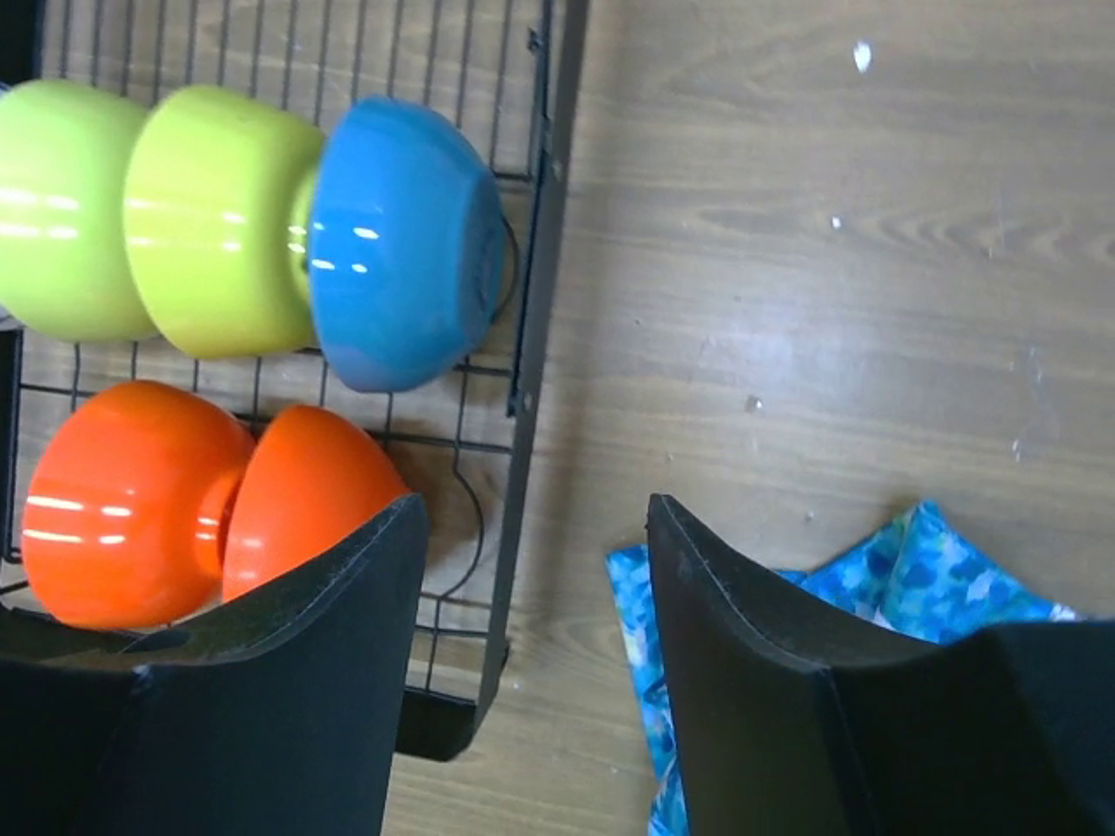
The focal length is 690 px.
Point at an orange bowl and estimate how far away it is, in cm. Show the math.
Pixel: (136, 478)
Edge pixels: (101, 627), (161, 385)
Size in the image = √((161 − 101)² + (627 − 385)²) = 249 px
Actual size ≈ 10.1 cm
Depth = focal length × actual size / size in the image = 690 × 10.1 / 249 = 28.0 cm
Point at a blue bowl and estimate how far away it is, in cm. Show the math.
Pixel: (405, 242)
Edge pixels: (406, 103), (406, 389)
Size in the image = 389 − 103 = 286 px
Actual size ≈ 10.4 cm
Depth = focal length × actual size / size in the image = 690 × 10.4 / 286 = 25.1 cm
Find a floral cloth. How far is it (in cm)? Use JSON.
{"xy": [915, 579], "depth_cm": 27.8}
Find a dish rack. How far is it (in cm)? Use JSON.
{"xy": [493, 65], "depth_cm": 33.0}
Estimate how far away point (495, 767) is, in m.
0.353
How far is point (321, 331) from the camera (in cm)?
23.6
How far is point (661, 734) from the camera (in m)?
0.327
